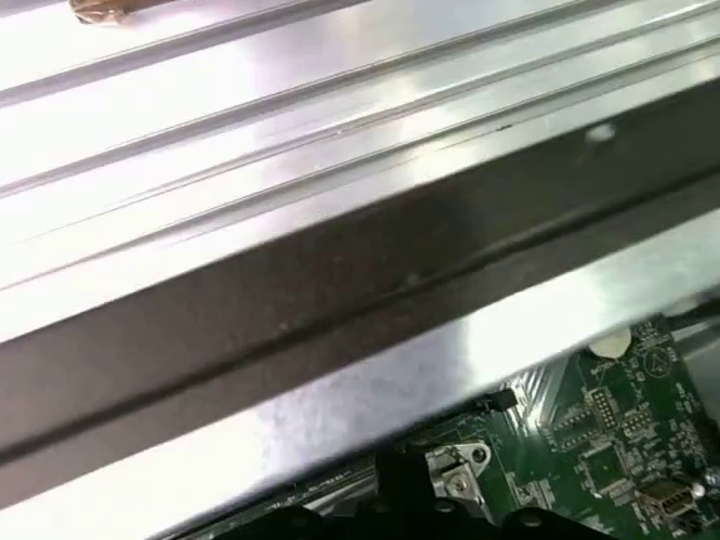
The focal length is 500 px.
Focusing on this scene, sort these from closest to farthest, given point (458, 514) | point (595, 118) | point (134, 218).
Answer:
point (458, 514)
point (134, 218)
point (595, 118)

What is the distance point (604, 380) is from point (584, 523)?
56 millimetres

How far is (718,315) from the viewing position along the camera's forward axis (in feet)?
0.724

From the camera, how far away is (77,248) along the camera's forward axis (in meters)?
0.202

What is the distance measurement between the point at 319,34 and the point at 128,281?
136mm

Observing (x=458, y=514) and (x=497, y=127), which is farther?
(x=497, y=127)

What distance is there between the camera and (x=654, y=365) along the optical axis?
7.84 inches

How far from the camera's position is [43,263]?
200 millimetres

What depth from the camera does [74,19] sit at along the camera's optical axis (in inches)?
8.45

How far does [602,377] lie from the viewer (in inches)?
7.73

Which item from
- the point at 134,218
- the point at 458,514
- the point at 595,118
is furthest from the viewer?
the point at 595,118

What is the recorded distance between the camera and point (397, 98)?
223mm

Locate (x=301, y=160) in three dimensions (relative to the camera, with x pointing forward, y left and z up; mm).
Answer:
(214, 25, 47)

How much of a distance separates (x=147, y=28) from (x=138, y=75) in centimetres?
2.2

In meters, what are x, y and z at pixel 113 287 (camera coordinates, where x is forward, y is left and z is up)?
(0.200, 0.099, -0.007)

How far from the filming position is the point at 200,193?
0.686 feet

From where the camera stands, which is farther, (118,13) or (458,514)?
(118,13)

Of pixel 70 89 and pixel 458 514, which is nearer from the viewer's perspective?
pixel 458 514

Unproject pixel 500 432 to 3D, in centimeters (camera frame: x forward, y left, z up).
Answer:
(18.9, -5.4, -6.3)

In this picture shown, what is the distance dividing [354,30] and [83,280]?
0.159 metres

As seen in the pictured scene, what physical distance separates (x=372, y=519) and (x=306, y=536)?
0.015m

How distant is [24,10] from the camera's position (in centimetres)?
21.2

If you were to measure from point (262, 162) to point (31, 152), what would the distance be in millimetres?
94
